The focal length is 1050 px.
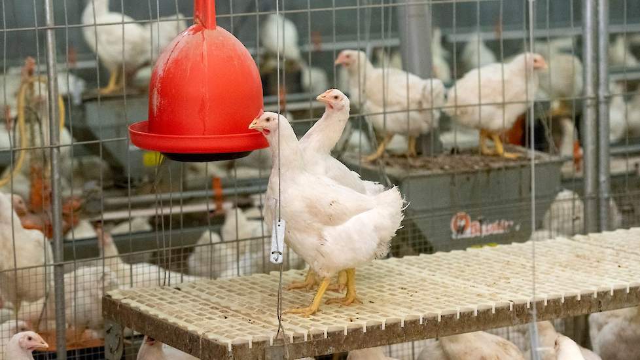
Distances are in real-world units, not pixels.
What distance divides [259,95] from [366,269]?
41.3 inches

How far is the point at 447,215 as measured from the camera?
4391 mm

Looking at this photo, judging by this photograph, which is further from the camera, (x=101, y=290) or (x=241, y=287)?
(x=101, y=290)

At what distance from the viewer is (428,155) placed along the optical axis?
474cm

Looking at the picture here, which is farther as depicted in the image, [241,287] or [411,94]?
[411,94]

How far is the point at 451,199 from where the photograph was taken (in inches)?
175

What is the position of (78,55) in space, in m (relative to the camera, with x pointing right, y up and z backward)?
(-1.33, 0.69, -5.79)

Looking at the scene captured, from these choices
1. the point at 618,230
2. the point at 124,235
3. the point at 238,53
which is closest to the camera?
the point at 238,53

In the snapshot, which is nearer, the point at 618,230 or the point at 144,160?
the point at 618,230

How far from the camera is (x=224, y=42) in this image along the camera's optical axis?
8.81ft

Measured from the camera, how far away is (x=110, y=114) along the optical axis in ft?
17.8

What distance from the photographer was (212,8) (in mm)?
2674

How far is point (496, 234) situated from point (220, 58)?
222 cm

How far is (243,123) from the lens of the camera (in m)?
2.72

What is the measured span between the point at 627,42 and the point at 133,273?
393 centimetres

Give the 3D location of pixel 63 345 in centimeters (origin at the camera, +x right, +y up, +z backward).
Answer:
(-91, -59, -373)

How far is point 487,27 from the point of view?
675 cm

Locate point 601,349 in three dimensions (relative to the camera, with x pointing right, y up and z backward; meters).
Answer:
(1.07, -0.64, -3.99)

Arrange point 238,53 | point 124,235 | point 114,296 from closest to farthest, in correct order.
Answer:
point 238,53
point 114,296
point 124,235

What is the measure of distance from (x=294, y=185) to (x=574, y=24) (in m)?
4.19

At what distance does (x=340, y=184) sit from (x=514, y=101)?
168cm

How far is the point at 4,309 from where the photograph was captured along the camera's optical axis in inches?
167

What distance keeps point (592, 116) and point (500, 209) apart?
56 cm
